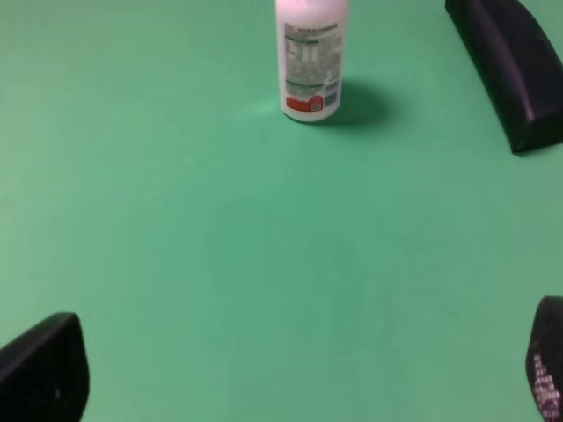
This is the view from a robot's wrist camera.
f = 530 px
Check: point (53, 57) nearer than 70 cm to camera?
Yes

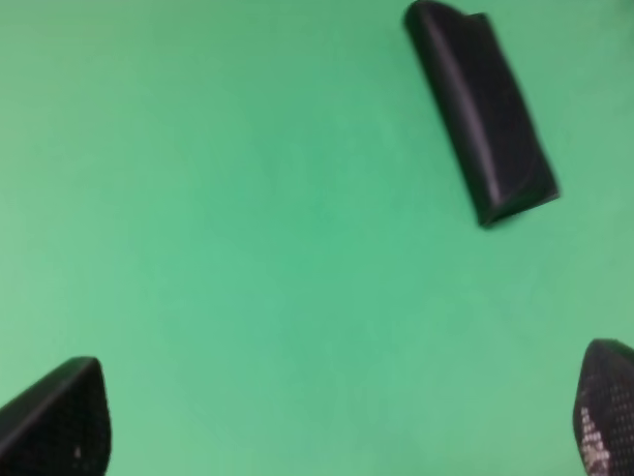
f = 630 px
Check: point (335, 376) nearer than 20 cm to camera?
No

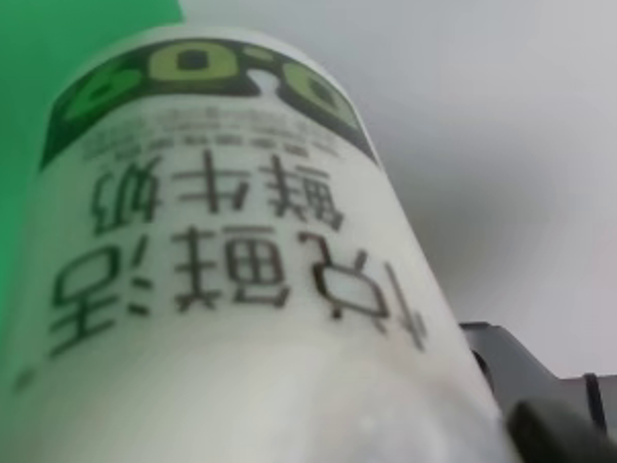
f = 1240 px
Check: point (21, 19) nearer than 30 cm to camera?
No

